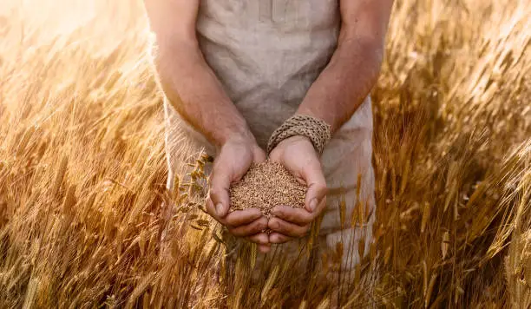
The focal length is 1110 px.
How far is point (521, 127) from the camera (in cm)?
204.8
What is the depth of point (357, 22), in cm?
174.0
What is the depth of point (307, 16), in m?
1.732
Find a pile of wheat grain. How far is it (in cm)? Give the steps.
Location: (267, 188)
Edges: (231, 192), (305, 186)
Span in pixels = √((305 − 231)² + (192 − 186)²) = 74 px
True span ≈ 10.9 cm
Depth = focal length × true span ÷ span in pixels = 1110 × 10.9 ÷ 74 = 163.5 cm
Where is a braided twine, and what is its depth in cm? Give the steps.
Location: (304, 130)
Edges: (271, 135), (331, 130)
Span in pixels = √((331 − 271)² + (135 − 130)²) = 60 px
True span ≈ 8.9 cm
Depth = focal length × true span ÷ span in pixels = 1110 × 8.9 ÷ 60 = 164.7 cm
